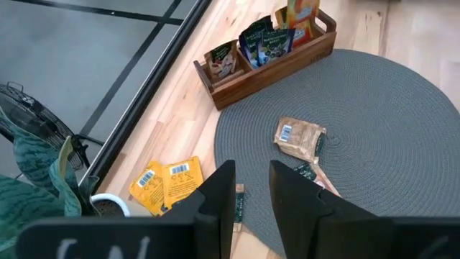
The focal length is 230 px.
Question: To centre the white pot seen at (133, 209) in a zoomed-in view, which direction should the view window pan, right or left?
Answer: Left

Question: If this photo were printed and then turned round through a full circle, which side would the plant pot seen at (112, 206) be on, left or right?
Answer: Left

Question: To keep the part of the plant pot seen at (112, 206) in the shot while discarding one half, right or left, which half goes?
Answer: Right

